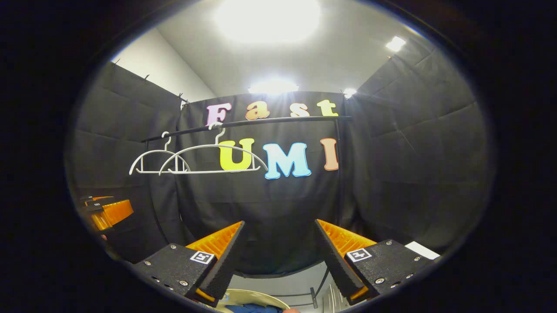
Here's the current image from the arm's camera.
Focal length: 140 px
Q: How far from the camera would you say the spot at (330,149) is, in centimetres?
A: About 105 cm from the camera.
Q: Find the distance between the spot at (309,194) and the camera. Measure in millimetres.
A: 930 mm or so.
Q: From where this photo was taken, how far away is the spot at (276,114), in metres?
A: Close to 1.20 m.
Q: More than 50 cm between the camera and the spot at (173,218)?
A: Yes
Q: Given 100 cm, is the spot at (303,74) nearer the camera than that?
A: No
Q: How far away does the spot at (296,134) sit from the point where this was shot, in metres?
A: Approximately 1.11 m.
